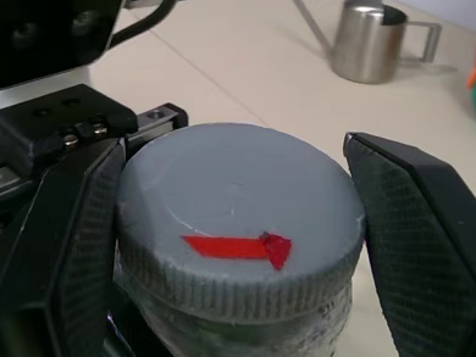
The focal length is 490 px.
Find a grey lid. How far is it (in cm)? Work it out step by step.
Location: (226, 178)
Edges: (120, 223), (363, 223)
Size in the image = 363 - 120 = 243 px
Physical size ~ 4.3 cm
Depth = focal length * physical size / size in the image = 490 * 4.3 / 243 = 8.7 cm
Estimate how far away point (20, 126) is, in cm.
13.8
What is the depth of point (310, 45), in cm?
62.6
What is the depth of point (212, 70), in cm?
56.4
